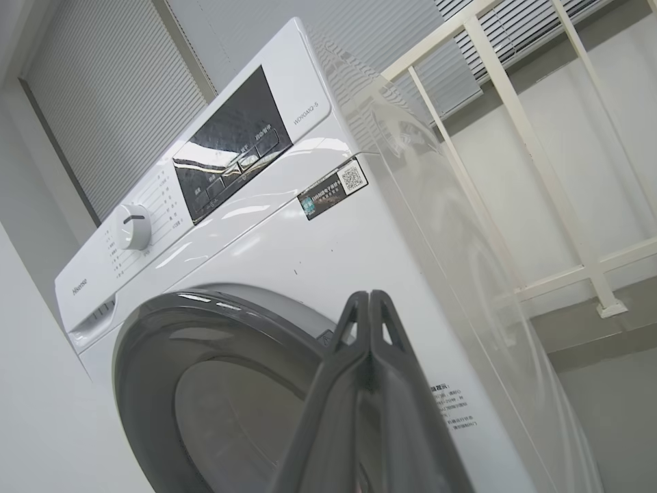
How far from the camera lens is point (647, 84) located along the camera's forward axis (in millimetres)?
880

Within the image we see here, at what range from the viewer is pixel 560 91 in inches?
38.64

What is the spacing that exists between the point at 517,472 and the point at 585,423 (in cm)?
70.0

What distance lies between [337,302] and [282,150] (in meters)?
0.136

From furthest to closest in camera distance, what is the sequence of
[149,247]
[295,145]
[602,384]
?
1. [602,384]
2. [149,247]
3. [295,145]

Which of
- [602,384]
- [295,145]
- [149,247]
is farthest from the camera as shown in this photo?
[602,384]

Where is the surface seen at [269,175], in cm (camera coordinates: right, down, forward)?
(-4.9, -5.9, 29.6)

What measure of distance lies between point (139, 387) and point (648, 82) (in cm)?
139.1

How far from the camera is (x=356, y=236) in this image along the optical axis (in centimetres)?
27.1

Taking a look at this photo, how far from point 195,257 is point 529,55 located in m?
1.153

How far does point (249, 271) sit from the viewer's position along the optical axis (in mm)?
322

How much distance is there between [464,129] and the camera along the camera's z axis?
1125mm

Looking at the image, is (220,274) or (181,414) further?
(181,414)

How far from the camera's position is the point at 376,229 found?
0.863 ft

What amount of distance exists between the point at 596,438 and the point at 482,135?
918mm

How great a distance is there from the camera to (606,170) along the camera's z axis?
0.954 m

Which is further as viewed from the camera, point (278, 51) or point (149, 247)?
point (149, 247)

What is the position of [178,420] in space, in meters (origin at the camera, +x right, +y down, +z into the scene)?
(-0.216, 0.249, 0.476)

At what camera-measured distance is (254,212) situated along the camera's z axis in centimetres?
30.9

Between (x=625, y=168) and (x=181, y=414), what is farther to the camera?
(x=625, y=168)

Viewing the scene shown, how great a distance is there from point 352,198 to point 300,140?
0.209 feet

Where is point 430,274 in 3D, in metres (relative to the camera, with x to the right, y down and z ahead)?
(0.082, 0.023, 0.266)

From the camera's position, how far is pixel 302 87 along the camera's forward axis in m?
0.275
